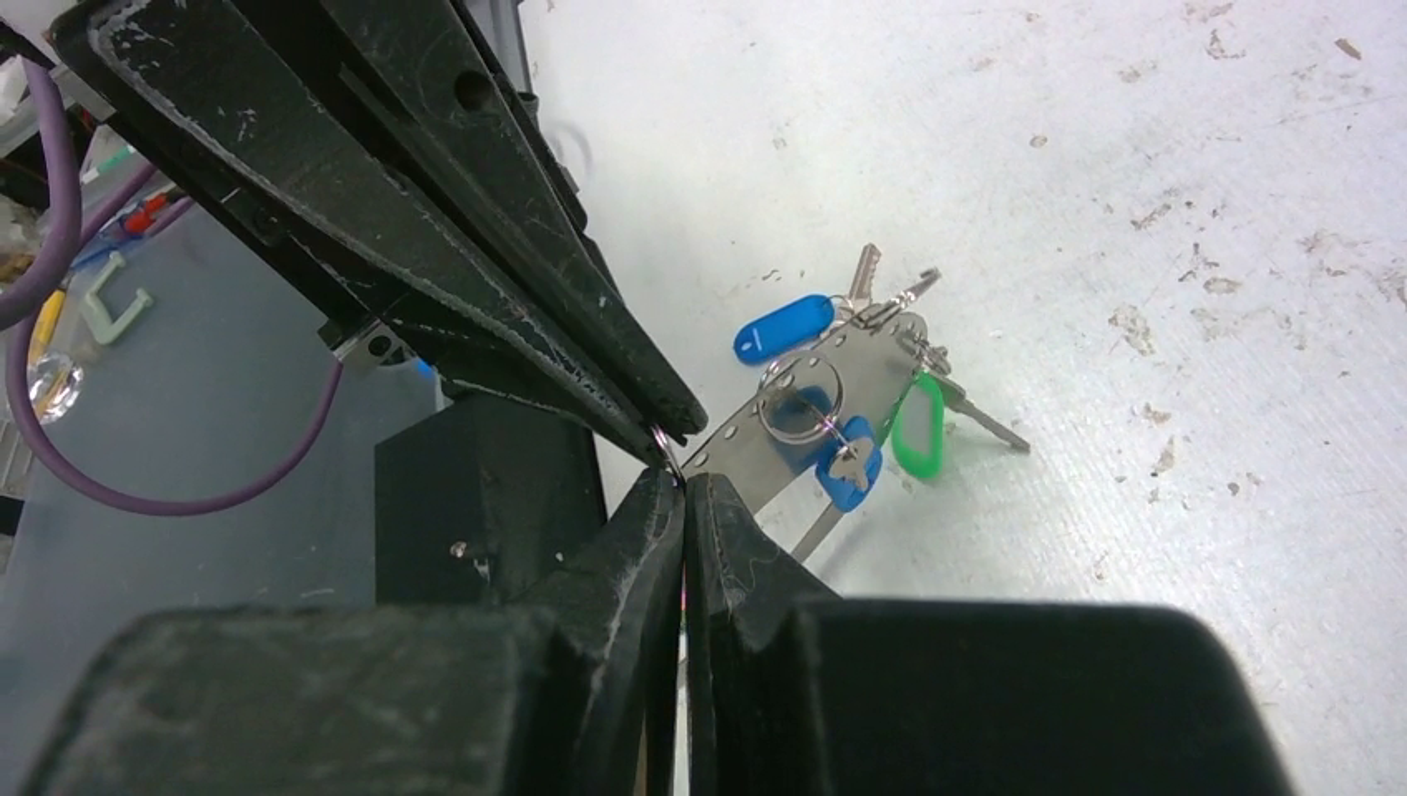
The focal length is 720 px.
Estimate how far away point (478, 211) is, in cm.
14.1
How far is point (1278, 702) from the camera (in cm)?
20.4
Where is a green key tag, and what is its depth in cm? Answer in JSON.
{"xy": [921, 435], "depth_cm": 28.0}
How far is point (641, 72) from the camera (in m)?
0.462
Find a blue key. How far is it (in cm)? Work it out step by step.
Pixel: (798, 322)
Edge pixels: (735, 353), (832, 305)
Span in pixels = √((832 - 735)² + (353 - 305)²) = 108 px
True span ≈ 4.9 cm
Depth = focal length × true span / span in pixels = 720 × 4.9 / 108 = 32.7 cm
